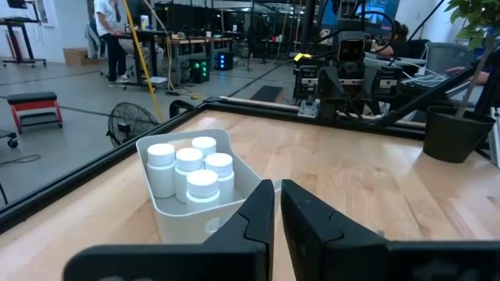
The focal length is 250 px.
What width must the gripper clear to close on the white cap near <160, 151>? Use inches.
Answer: 1.4
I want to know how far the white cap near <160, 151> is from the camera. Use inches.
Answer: 13.7
